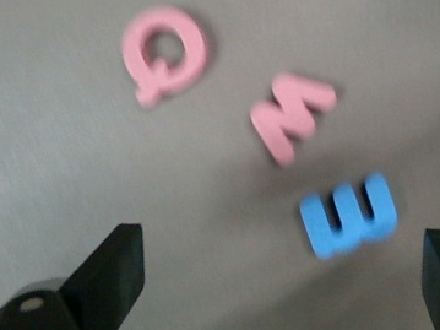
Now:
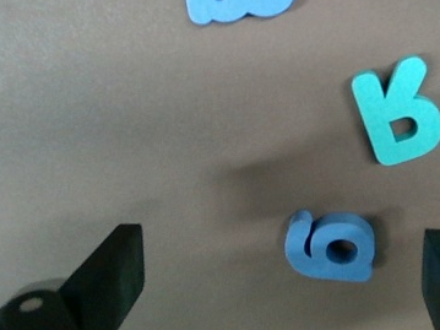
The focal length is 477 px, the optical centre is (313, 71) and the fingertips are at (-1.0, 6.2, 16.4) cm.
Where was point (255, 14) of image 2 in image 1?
[368, 240]
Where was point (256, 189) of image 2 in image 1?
out of view
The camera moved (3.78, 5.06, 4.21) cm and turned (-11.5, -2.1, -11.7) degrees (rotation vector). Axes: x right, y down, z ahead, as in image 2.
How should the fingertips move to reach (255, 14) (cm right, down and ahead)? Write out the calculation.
Same point in image 1: (368, 240)
Lens distortion: small
With the camera's turn undone = (368, 240) rotated by (11.5, 2.1, 11.7) degrees = (358, 148)
Parallax in y = 148 − 14 = 134 px
Pixels from centre = 148 − 71 = 77 px
Depth = (focal length × move down − pixels from centre × move ahead) / parallax = (477 × 5.06 − 77 × 4.21) / 134 = (2413.62 − 324.17) / 134 = 2089.45 / 134 = 15.6 cm
Right of the camera = (x − centre x) × depth / focal length = (255 − 313) × 15.6 / 477 = -1.9 cm
Down from the camera = (y − centre y) × depth / focal length = (14 − 71) × 15.6 / 477 = -1.9 cm
From the fingertips = (right, down, depth) − fingertips = (-1.9, -1.9, 15.6) − (-1.0, 6.2, 16.4) = (-0.9, -8.1, -0.8) cm
Between the fingers? no
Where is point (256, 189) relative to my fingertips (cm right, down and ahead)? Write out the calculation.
Same point in image 1: out of view, so can't triangulate
Depth ≈ 17.5 cm
Right of the camera = (x − centre x) × depth / focal length = (256 − 313) × 17.5 / 477 = -2.1 cm
Down from the camera = (y − centre y) × depth / focal length = (189 − 71) × 17.5 / 477 = 4.3 cm
From the fingertips = (right, down, depth) − fingertips = (-2.1, 4.3, 17.5) − (-1.0, 6.2, 16.4) = (-1.1, -1.9, 1.1) cm
Between the fingers? maybe
